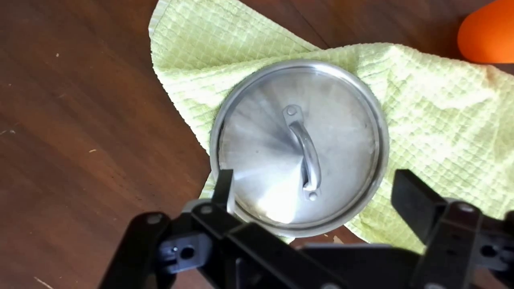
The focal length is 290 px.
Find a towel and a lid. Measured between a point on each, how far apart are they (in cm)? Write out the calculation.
Towel: pixel (445, 96), depth ~ 31.5 cm
Lid: pixel (298, 141), depth ~ 28.8 cm
Gap across the image ~ 16.7 cm
Depth gap = 31.5 - 28.8 = 2.7 cm
Total distance = sqrt(gap across the image**2 + depth gap**2) = sqrt(16.7**2 + 2.7**2) = 16.9 cm
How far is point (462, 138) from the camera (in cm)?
32.6
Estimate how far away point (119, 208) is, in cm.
32.5
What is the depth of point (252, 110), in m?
0.307
